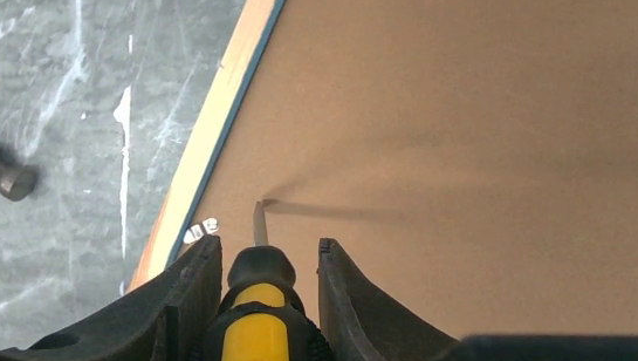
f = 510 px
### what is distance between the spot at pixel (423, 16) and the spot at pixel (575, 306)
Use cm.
15.8 centimeters.

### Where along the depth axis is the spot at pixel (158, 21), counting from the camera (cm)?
27.8 centimeters.

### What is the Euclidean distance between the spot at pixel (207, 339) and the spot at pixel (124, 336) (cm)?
2.5 centimeters.

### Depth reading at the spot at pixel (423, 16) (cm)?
25.1 centimeters.

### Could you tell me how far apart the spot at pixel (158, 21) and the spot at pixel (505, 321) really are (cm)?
24.2 centimeters.

